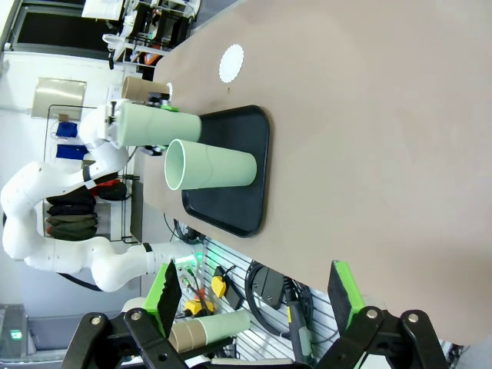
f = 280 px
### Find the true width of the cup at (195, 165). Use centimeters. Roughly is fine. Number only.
7

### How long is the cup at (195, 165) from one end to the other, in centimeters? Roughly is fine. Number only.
17

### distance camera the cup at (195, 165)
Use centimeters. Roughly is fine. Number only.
44

